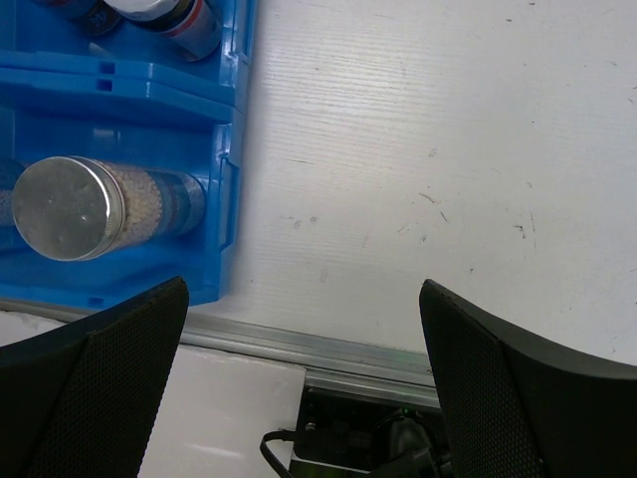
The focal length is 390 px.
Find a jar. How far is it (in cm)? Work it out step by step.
Pixel: (81, 208)
Edges: (108, 163), (108, 251)
Size in pixels = 251 - 163 = 88 px
True size ≈ 5.1 cm
Distance from the camera = focal length · true size / size in pixels = 390 · 5.1 / 88 = 22.6 cm
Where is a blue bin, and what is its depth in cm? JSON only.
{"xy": [131, 134], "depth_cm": 35.3}
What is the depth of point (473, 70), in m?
0.33
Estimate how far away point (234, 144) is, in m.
0.30
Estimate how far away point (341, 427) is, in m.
0.37
